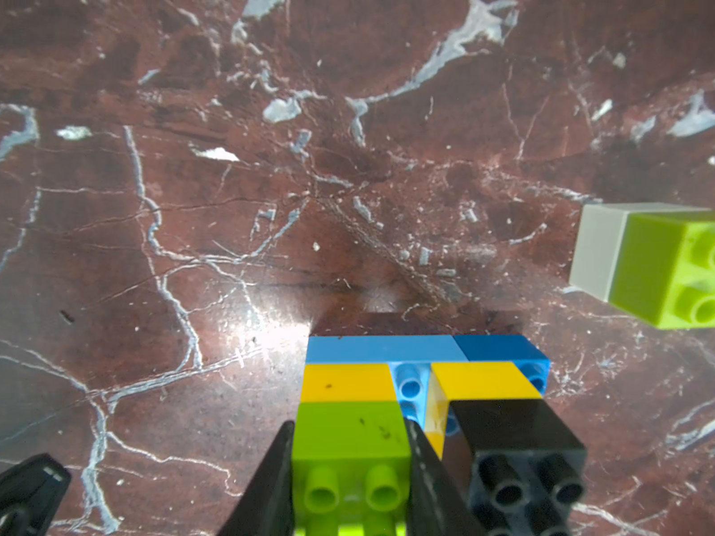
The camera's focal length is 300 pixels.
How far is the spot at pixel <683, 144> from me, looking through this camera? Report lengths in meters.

About 0.119 meters

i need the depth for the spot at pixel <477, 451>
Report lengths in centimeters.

About 8.0 centimeters

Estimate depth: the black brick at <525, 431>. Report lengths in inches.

About 3.4 inches

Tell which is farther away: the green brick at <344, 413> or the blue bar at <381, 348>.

The blue bar

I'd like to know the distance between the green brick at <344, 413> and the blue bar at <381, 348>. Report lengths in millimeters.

About 37 millimeters

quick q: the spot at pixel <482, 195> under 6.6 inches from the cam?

Yes

